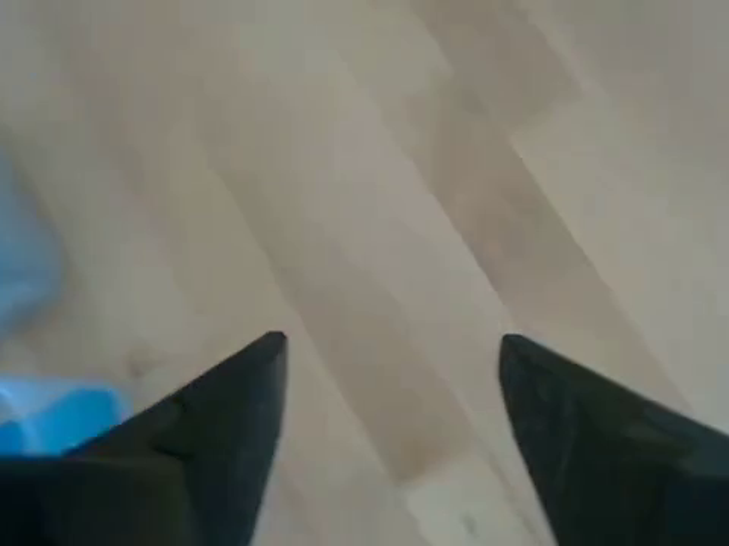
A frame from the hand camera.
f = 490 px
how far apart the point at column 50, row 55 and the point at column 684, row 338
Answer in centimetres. 36.9 centimetres
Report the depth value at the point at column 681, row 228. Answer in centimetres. 24.2 centimetres
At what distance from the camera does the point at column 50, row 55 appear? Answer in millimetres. 276 millimetres
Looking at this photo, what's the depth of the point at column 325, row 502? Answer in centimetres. 24.1 centimetres
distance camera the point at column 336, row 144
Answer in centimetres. 25.9 centimetres
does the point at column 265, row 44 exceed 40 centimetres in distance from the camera no
